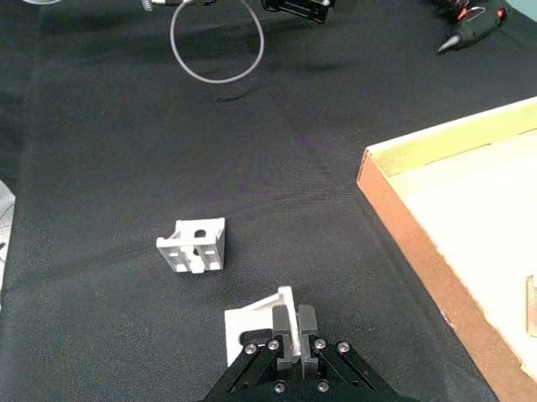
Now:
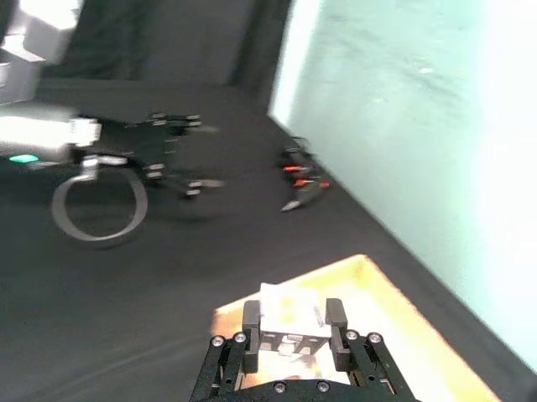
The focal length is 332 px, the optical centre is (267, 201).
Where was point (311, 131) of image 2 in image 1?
out of view
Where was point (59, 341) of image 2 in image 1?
[192, 185]
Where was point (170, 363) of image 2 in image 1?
[310, 211]
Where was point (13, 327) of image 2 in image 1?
[149, 170]
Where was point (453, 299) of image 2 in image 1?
out of view
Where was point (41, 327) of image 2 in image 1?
[174, 172]
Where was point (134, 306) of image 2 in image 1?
[264, 155]
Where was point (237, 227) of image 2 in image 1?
[377, 73]
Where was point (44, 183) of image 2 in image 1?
[160, 42]
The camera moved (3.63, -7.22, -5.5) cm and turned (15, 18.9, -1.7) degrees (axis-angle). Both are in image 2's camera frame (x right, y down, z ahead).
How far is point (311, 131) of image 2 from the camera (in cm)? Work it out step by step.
In image 1: out of view, so can't triangulate
Depth by eye ≈ 107.1 cm
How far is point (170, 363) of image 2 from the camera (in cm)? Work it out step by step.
In image 1: (310, 211)
Lens distortion: small
Without the rotation = (310, 211) rotated by (-15, -18.9, 1.7) degrees = (196, 302)
Parallax in y = 302 - 363 = -61 px
Pixels from centre = 302 - 201 = 101 px
Depth = (focal length · move down - pixels from centre · move ahead) / parallax = (332 · (-7.22) - 101 · (-5.5)) / (-61) = (-2397.04 - (-555.5)) / (-61) = -1841.54 / (-61) = 30.2 cm
